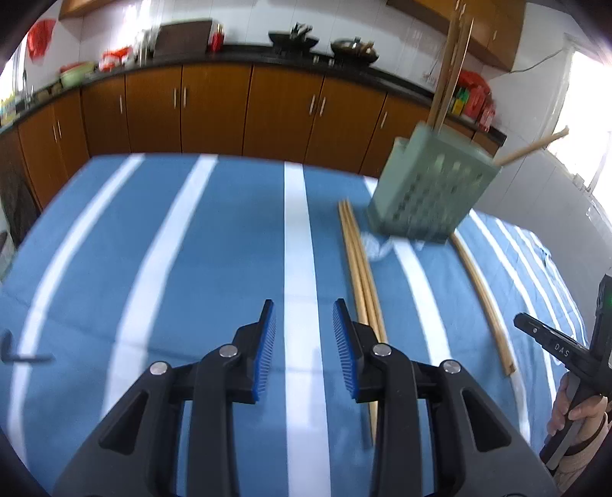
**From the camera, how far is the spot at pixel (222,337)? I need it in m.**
Around 0.157 m.

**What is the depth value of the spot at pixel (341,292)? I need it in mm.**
Around 209 mm.

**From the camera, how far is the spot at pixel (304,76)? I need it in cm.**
Around 98.2 cm.

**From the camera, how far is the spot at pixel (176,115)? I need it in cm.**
Around 101.6 cm.

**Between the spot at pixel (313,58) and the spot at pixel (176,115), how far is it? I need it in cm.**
Around 85.8 cm.

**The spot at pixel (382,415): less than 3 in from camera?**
Yes.

